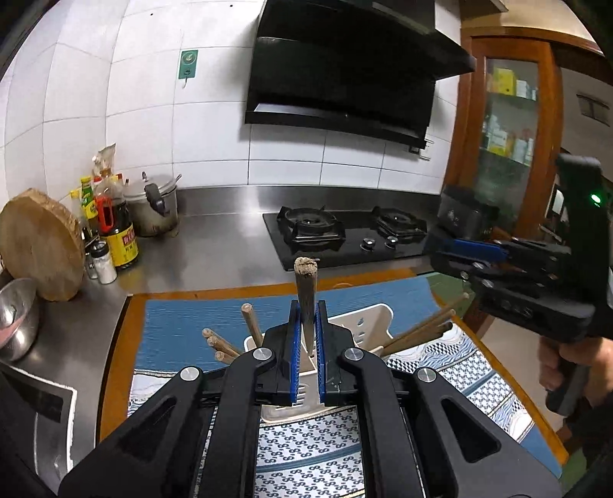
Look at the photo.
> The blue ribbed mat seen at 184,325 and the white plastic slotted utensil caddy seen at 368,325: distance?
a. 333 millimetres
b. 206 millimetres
a.
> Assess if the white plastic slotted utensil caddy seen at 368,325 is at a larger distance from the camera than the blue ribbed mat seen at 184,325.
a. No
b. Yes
a.
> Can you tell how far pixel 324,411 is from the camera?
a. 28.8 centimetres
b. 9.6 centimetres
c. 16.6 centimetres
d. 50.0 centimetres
a.
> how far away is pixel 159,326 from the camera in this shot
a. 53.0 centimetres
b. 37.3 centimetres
b.
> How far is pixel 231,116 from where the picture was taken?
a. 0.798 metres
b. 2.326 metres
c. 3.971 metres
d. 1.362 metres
a.
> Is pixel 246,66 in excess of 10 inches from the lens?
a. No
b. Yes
b.
